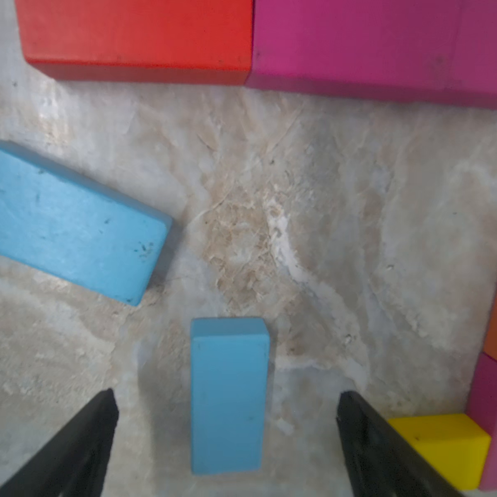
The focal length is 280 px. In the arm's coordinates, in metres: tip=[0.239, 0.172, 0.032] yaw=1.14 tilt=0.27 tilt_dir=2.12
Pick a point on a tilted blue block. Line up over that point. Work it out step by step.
Tilted blue block: at (58, 219)
Going straight down, the gripper lands at: (230, 386)
Offset right in the picture ≈ -0.052 m
Offset up in the picture ≈ 0.059 m
Picture right, in the arm's axes = (cos(yaw), sin(yaw)) = (cos(1.14), sin(1.14)) = (0.418, 0.909)
Picture up, in the arm's axes = (-sin(yaw), cos(yaw)) = (-0.909, 0.418)
Move = offset right × picture right + offset up × picture up = -0.052 × (0.418, 0.909) + 0.059 × (-0.909, 0.418) = (-0.075, -0.023) m
Target = tip + move = (0.239, 0.172) + (-0.075, -0.023) = (0.164, 0.149) m
Length of the move = √((-0.075)² + (-0.023)²) = 0.078 m
Already lined up (within 0.02 m)? 0.078 ≥ 0.02, so no
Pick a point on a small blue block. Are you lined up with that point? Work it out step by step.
Small blue block: at (228, 396)
Going straight down, the gripper lands at: (230, 386)
Offset right in the picture ≈ -0.001 m
Offset up in the picture ≈ -0.005 m
Picture right, in the arm's axes = (cos(yaw), sin(yaw)) = (cos(1.14), sin(1.14)) = (0.418, 0.909)
Picture up, in the arm's axes = (-sin(yaw), cos(yaw)) = (-0.909, 0.418)
Move = offset right × picture right + offset up × picture up = -0.001 × (0.418, 0.909) + (-0.005) × (-0.909, 0.418) = (0.004, -0.003) m
Target = tip + move = (0.239, 0.172) + (0.004, -0.003) = (0.243, 0.169) m
Length of the move = √(0.004² + (-0.003)²) = 0.005 m
Lined up (within 0.02 m)? 0.005 < 0.02, so yes
